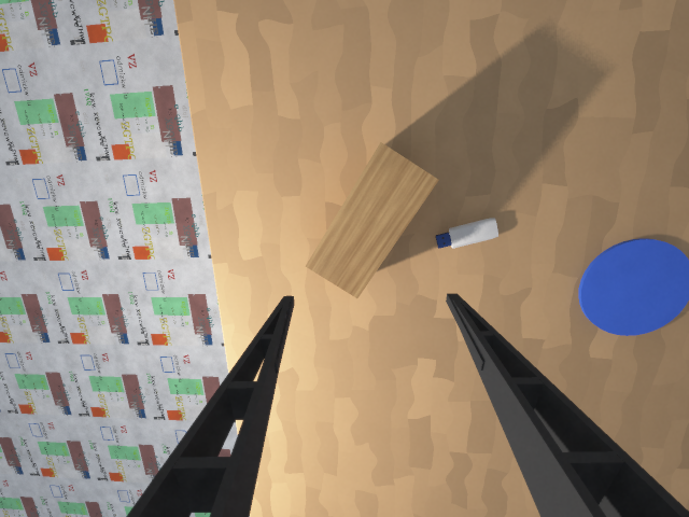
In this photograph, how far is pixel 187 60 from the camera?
283mm

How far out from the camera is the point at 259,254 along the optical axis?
0.323 m

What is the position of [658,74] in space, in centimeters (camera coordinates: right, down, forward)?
(24.3, -14.2, 25.2)

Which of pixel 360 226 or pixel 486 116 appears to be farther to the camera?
pixel 486 116

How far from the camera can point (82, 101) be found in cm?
96.5

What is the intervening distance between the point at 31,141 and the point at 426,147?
4.273 feet

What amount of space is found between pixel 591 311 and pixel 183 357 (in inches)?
47.77

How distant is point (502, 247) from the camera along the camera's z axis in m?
0.297

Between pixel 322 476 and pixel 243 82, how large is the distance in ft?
1.408

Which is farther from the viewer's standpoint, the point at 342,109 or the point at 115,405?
the point at 115,405

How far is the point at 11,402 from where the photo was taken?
4.258ft

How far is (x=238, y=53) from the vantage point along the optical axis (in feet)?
0.912

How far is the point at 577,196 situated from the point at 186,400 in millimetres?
1346

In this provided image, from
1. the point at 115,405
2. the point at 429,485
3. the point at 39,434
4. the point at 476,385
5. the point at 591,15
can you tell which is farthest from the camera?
the point at 39,434

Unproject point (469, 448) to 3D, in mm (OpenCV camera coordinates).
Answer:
(137, 207, 355)

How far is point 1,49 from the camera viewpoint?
3.115ft

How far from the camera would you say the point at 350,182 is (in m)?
0.296
